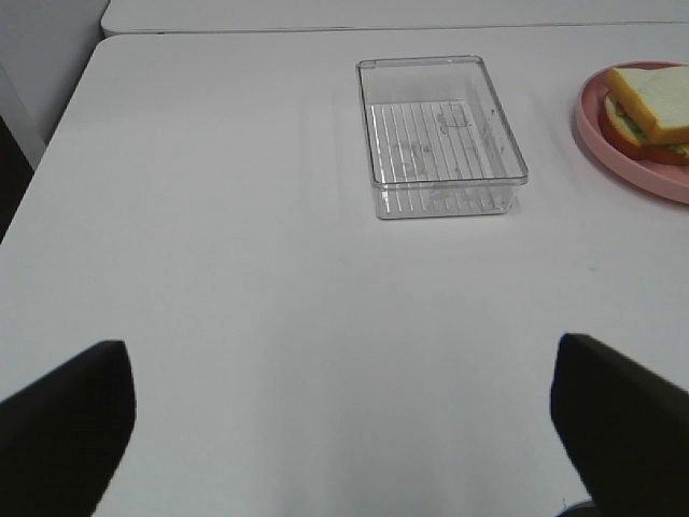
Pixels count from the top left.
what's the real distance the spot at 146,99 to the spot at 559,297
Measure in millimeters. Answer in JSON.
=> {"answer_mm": 472}
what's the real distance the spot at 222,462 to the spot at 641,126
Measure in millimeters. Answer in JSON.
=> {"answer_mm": 469}
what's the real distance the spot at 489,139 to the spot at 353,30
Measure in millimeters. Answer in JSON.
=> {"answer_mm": 275}
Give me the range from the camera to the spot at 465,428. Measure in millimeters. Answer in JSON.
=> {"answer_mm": 357}
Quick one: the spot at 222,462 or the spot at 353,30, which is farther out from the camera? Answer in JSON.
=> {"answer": "spot at 353,30"}
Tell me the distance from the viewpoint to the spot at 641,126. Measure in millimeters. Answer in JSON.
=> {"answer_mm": 510}
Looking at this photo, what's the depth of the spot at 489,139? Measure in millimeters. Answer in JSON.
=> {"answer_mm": 529}
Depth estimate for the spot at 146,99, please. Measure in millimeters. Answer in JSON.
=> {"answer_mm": 597}
